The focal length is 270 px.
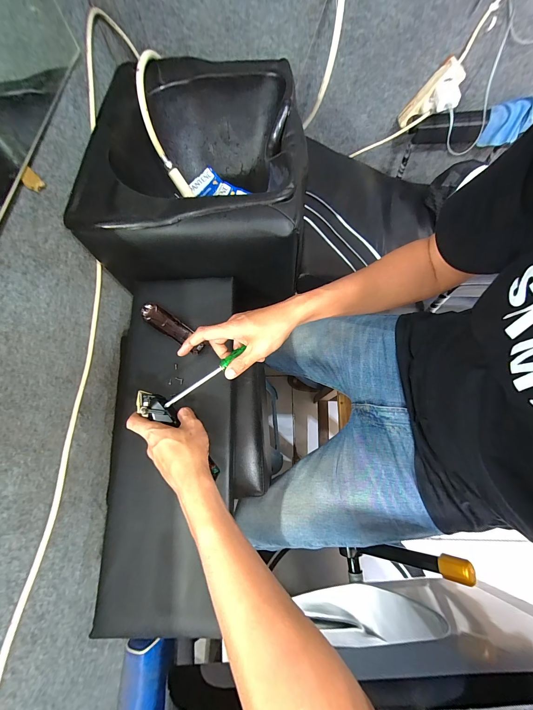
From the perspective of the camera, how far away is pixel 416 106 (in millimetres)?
728

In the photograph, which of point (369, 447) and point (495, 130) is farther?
point (495, 130)

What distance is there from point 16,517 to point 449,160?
55.11 inches

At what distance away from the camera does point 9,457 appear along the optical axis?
367 mm

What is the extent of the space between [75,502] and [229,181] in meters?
0.810

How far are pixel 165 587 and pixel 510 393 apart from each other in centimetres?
50.9

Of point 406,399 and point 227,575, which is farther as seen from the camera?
point 406,399

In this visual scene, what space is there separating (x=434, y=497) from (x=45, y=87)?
1161 mm

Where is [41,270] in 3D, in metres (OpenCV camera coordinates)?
(-0.361, -0.135, 0.426)

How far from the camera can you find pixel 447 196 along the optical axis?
743 mm

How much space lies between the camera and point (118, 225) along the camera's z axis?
45.5 cm

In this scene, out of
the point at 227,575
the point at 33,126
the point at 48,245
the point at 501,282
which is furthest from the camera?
the point at 33,126

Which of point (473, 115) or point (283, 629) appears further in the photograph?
point (473, 115)

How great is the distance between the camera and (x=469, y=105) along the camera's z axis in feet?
2.455

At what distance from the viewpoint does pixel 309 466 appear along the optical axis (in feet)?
1.747

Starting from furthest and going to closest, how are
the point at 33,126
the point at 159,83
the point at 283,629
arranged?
1. the point at 33,126
2. the point at 159,83
3. the point at 283,629

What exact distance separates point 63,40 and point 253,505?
114.2 cm

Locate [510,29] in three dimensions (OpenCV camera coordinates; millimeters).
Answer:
(555, -740, 604)

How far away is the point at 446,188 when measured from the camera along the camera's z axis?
0.741 meters

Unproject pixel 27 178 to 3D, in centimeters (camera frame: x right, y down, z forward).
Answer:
(-35.7, -26.5, 39.7)

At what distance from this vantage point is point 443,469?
0.411 meters

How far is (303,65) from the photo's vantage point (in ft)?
2.250

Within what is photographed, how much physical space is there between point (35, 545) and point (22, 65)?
1101mm
